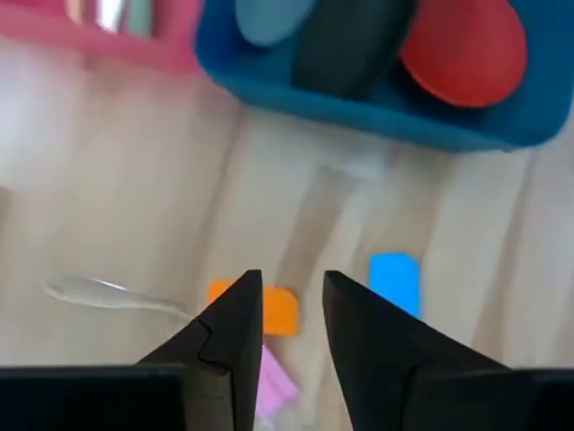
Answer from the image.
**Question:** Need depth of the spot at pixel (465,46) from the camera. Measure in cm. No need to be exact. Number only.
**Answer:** 23

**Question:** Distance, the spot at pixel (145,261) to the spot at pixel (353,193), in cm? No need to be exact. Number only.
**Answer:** 15

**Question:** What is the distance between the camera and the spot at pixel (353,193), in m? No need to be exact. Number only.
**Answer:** 0.26

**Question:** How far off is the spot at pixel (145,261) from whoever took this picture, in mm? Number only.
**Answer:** 258

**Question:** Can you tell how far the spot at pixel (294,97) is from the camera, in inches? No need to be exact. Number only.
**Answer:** 8

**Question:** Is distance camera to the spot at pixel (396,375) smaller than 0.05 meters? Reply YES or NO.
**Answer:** NO.

